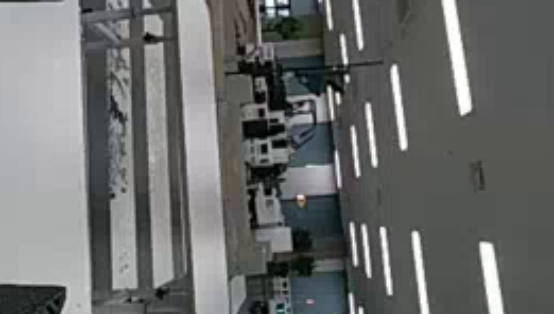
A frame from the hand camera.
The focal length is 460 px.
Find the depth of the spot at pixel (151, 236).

By my estimate, the spot at pixel (151, 236) is 327cm from the camera.

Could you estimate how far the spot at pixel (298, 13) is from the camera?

Along the camera's viewing axis, the spot at pixel (298, 13) is 1003cm out.

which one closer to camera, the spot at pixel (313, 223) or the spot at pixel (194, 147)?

Depth-wise, of the spot at pixel (313, 223) and the spot at pixel (194, 147), the nearer is the spot at pixel (194, 147).

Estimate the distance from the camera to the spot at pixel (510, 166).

From the viewpoint of this photo, the spot at pixel (510, 166) is 373cm away.

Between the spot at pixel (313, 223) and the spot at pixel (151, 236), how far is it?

As the crow flies, the spot at pixel (151, 236) to the spot at pixel (313, 223) is 804cm.

